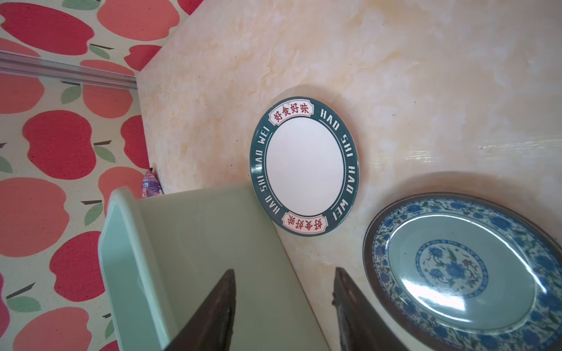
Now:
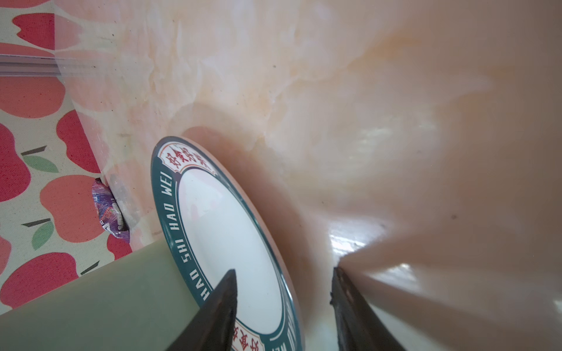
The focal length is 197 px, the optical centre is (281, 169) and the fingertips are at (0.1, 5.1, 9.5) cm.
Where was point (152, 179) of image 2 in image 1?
[254, 133]
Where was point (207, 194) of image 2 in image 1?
[296, 134]
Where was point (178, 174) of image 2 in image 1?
[276, 126]
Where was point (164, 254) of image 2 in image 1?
[242, 188]
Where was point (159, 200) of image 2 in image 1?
[253, 148]
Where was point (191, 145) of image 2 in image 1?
[305, 98]
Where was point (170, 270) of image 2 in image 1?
[244, 199]
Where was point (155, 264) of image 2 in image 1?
[227, 196]
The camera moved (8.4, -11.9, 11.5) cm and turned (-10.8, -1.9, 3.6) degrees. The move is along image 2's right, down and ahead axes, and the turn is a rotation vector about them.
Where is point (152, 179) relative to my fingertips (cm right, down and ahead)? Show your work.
Match in image 1: (254, 133)
Lens distortion: small
Without the rotation = (254, 133) rotated by (10.8, 1.9, -3.6) degrees = (256, 95)
Parallax in x = 256 - 152 = 104 px
Pixels from centre = 256 - 281 = -25 px
Depth = (focal length * move right - pixels from centre * move ahead) / parallax = (197 * 8.4 - (-25) * 11.5) / 104 = (1654.8 - (-287.5)) / 104 = 1942.3 / 104 = 18.7 cm
Right of the camera ≈ -12.3 cm
Down from the camera ≈ 0.8 cm
From the fingertips = (right, down, depth) - fingertips = (-12.3, 0.8, 18.7) - (0.1, 5.1, 9.5) = (-12.4, -4.3, 9.2) cm
Between the fingers? no
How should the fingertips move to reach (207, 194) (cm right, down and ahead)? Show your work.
Match in image 1: (296, 134)
Lens distortion: small
Without the rotation = (296, 134) rotated by (10.8, 1.9, -3.6) degrees = (300, 93)
Parallax in y = 93 - 194 = -101 px
Pixels from centre = 93 - 169 = -76 px
Depth = (focal length * move down - pixels from centre * move ahead) / parallax = (197 * (-11.9) - (-76) * 11.5) / (-101) = (-2344.3 - (-874)) / (-101) = -1470.3 / (-101) = 14.6 cm
Right of the camera ≈ -5.5 cm
Down from the camera ≈ 1.7 cm
From the fingertips = (right, down, depth) - fingertips = (-5.5, 1.7, 14.6) - (0.1, 5.1, 9.5) = (-5.6, -3.4, 5.1) cm
Between the fingers? no
